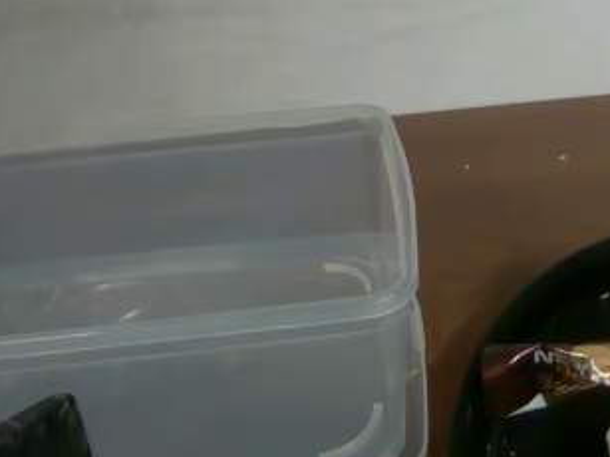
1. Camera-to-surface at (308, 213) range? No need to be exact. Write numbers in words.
Forty-two centimetres.
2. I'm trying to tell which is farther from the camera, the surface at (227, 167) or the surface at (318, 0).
The surface at (318, 0).
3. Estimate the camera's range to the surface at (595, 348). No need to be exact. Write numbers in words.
Twenty-seven centimetres.
